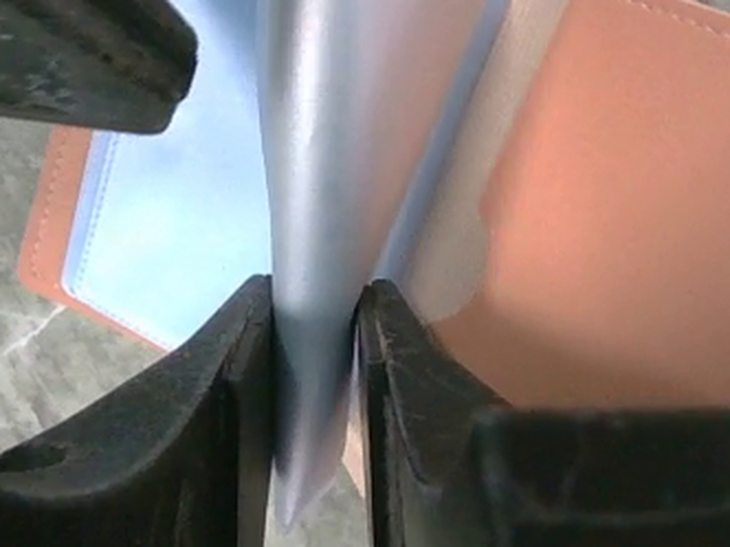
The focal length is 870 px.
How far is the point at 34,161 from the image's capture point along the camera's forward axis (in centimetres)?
20.0

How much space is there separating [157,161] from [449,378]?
100 millimetres

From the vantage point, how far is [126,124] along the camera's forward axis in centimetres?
10.9

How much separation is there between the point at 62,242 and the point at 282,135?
0.102 metres

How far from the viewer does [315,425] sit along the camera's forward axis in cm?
13.7

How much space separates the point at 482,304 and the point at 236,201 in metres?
0.052

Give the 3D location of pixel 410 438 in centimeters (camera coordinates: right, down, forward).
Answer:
(0.4, 1.5, 7.9)

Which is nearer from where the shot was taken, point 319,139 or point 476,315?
point 319,139

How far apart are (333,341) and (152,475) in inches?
2.64

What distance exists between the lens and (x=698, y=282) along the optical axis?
0.144m

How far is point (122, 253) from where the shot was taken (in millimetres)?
188

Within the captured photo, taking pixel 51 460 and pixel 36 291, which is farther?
pixel 36 291

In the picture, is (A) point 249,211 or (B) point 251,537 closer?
(B) point 251,537

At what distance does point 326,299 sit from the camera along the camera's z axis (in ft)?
0.417

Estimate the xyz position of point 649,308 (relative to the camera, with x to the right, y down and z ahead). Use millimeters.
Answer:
(48, 6, 147)

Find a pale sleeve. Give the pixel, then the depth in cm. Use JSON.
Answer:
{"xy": [370, 106], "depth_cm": 11.4}

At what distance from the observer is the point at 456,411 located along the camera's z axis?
0.088 metres

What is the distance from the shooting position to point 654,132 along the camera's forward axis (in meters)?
0.138

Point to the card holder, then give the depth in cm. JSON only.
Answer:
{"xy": [711, 238], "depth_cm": 14.1}
